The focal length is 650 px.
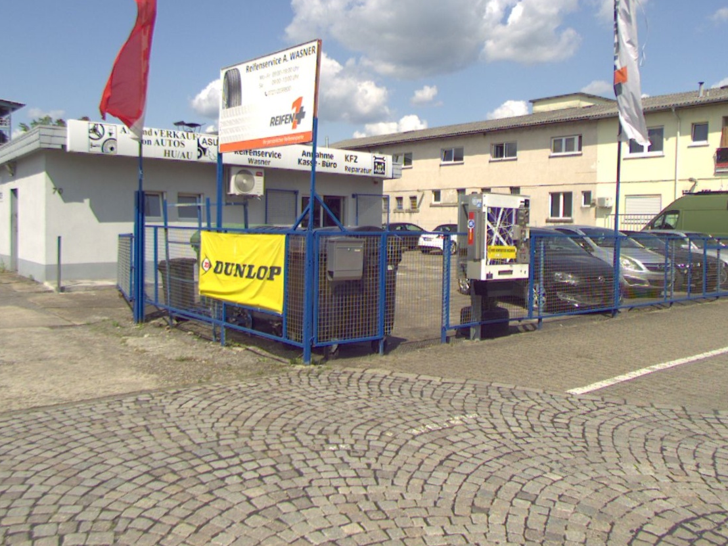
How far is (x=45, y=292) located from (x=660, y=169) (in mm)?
28741

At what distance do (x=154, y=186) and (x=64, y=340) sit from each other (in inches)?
299

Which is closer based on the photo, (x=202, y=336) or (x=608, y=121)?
(x=202, y=336)

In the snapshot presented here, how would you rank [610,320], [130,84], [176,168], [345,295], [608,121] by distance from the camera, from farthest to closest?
[608,121] → [176,168] → [610,320] → [130,84] → [345,295]

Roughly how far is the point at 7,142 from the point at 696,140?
28.8 m

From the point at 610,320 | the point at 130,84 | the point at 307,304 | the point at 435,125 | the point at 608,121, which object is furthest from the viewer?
the point at 435,125

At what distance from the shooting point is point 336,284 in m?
6.93

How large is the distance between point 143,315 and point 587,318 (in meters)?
7.08

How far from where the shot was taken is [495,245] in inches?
311

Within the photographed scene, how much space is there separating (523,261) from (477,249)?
0.77m

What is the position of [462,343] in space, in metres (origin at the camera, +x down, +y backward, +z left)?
(0.80, -7.82, -1.16)

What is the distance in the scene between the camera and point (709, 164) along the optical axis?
1191 inches

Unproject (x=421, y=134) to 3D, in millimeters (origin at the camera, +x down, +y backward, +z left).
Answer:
(-9198, -44513, -3932)

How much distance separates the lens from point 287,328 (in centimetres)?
687

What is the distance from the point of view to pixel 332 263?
6.64 m

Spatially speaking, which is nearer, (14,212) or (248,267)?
(248,267)

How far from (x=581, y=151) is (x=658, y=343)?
95.0 ft

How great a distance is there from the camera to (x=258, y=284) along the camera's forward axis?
7.30 metres

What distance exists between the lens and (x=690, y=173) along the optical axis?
102ft

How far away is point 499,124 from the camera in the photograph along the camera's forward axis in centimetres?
3862

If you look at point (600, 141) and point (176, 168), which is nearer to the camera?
point (176, 168)

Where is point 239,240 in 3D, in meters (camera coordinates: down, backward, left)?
(-0.37, -7.60, 1.46)

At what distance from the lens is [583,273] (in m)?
9.76
